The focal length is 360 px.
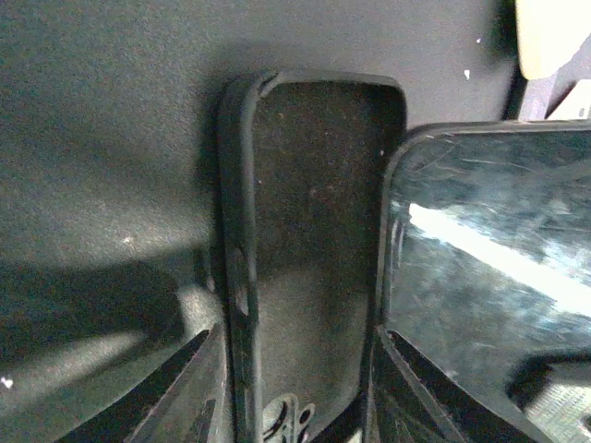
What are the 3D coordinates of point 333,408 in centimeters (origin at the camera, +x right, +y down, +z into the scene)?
(1.7, 8.4, 16.6)

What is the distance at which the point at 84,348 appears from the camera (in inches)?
3.09

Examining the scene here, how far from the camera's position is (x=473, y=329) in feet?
0.33

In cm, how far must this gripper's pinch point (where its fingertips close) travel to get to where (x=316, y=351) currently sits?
5.1

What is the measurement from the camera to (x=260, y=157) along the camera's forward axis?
99mm

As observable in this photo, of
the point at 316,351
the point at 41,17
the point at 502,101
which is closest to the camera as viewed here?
the point at 41,17

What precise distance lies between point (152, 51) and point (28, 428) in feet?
0.27

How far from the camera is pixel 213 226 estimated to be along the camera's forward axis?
3.74 inches

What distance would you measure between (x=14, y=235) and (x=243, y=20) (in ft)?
0.22

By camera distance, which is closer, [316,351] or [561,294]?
[561,294]

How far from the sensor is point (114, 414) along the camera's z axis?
5.4cm

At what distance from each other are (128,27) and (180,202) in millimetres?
37

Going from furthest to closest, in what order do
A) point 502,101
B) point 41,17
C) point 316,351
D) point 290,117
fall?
point 502,101, point 316,351, point 290,117, point 41,17

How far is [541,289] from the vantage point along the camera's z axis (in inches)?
3.67

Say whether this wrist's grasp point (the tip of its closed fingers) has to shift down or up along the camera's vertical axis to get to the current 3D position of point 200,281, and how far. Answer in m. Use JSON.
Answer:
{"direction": "up", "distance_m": 0.018}

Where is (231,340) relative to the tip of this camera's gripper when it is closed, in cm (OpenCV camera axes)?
(-2.0, 0.1, 1.2)

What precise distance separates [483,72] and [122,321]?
0.682 feet

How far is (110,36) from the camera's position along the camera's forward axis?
0.07 m

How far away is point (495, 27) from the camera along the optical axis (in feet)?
0.63

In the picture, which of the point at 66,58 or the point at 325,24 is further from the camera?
the point at 325,24

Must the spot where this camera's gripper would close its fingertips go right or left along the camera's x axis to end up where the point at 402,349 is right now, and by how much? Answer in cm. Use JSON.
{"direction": "right", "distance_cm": 2.2}

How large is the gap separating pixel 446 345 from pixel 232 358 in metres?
0.06

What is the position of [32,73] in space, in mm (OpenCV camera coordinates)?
(-45, -26, 61)

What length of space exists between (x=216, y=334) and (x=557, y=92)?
37.0 centimetres

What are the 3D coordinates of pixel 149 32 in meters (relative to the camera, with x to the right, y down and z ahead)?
(-0.030, -0.039, 0.072)

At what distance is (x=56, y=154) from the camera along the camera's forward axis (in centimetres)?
6.6

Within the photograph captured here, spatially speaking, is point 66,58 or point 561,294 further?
point 561,294
